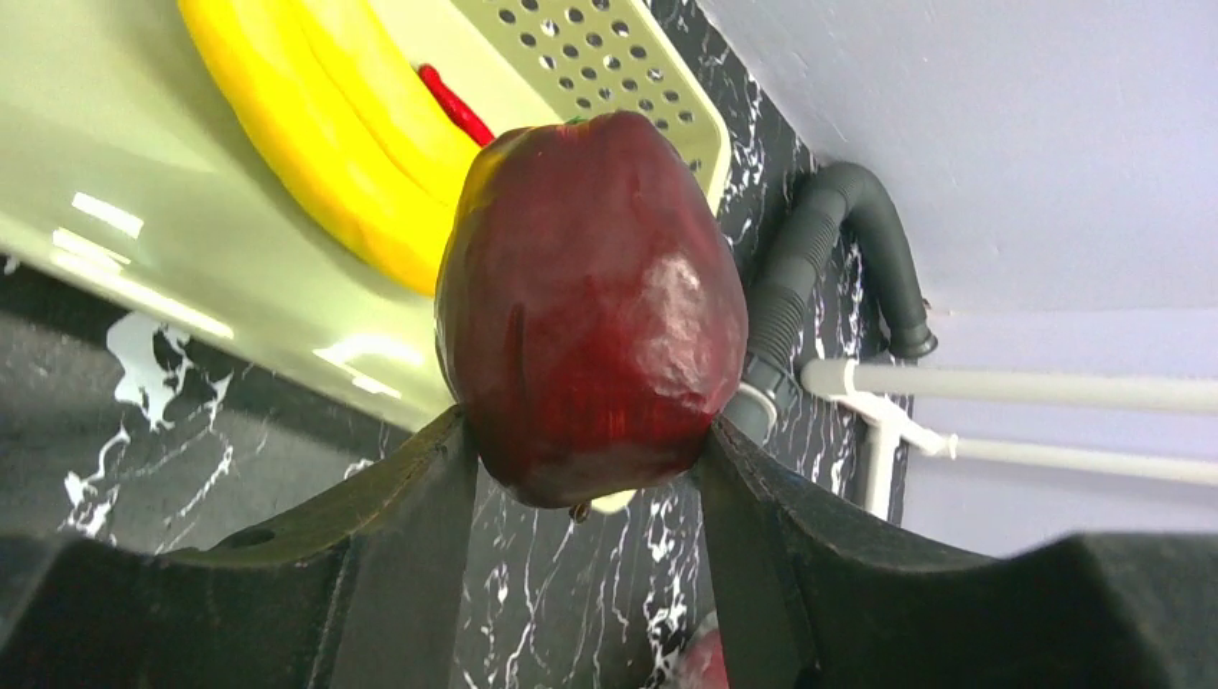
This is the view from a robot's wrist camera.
<question>Assuming the dark red apple @ (593, 322) and the yellow banana @ (365, 201) were identical in real size, which would cover fewer pixels, the dark red apple @ (593, 322) or the yellow banana @ (365, 201)?</question>
<answer>the yellow banana</answer>
<question>Does the yellow banana @ (365, 201) fail to be nearer the camera than the dark red apple @ (593, 322)?</question>
<answer>yes</answer>
<question>In this frame rotated by 180 degrees, is the dark red apple @ (593, 322) to the left or right of the yellow banana @ (365, 201)?</question>
<answer>left</answer>
<question>If you rotated the image a full 360 degrees, which side of the yellow banana @ (365, 201) would the dark red apple @ (593, 322) be on, left or right?</question>
<answer>right</answer>
